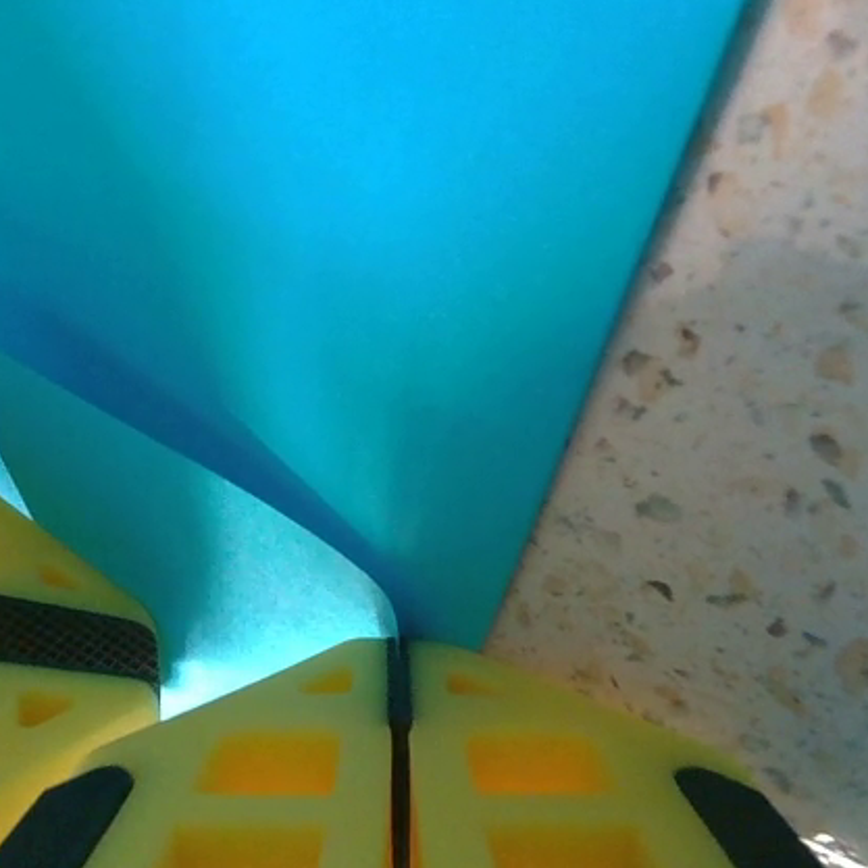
Wrist-cam up/down from the tool axis toward the blue paper at x=313, y=150 ... up
jaw tips to the blue paper at x=313, y=150 forward along the tool axis (m) ... 0.01
